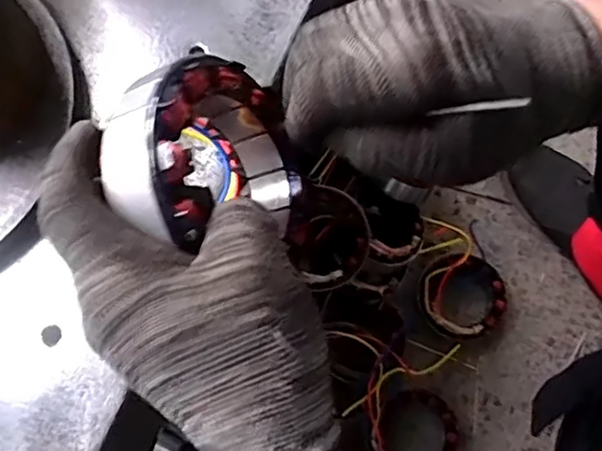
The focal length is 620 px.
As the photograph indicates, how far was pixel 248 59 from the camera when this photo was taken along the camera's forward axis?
0.46m

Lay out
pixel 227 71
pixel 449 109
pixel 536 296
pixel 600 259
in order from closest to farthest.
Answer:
pixel 449 109 < pixel 227 71 < pixel 600 259 < pixel 536 296

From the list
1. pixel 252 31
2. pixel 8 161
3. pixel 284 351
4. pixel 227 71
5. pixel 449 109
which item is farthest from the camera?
pixel 252 31

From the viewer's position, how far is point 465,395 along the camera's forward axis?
31.81 inches

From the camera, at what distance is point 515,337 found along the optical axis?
0.82 m

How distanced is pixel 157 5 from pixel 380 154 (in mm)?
290

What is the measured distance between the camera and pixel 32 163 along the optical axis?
0.42 m

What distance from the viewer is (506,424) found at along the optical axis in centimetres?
80.3

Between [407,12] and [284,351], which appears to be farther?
[407,12]

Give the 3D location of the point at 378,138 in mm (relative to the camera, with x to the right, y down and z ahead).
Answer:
(34, -38, 271)

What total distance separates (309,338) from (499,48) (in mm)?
155

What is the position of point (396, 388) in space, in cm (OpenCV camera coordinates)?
(12.3, 20.9, 79.3)

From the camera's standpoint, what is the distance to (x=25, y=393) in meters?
0.40

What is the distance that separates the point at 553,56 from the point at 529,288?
62.1 centimetres

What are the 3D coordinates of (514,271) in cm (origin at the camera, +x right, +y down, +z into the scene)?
(29.8, 6.4, 85.8)

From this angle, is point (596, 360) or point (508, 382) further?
point (508, 382)

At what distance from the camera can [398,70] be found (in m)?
0.25

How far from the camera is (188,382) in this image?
0.739 feet

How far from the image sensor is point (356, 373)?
0.78 metres

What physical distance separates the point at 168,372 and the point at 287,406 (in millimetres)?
45

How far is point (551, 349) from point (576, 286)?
0.10 m

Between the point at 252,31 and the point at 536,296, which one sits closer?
the point at 252,31

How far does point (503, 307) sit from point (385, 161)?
0.60 m
